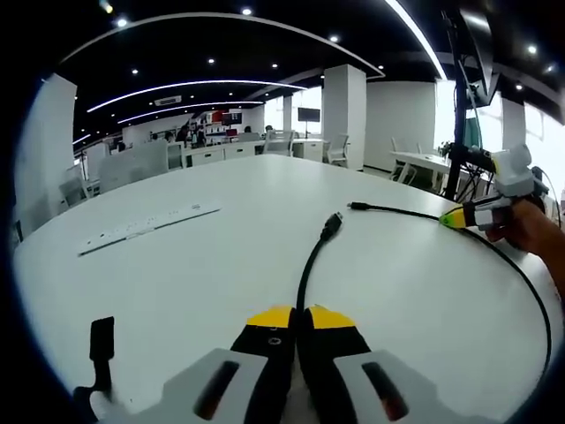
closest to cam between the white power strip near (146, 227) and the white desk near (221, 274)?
the white desk

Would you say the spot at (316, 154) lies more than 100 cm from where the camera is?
yes

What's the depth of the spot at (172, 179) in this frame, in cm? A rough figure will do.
50 cm

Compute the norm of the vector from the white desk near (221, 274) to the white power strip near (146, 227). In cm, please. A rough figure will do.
19 cm

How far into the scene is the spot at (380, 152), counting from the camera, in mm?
4425 mm

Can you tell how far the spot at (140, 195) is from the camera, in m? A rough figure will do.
0.37 m

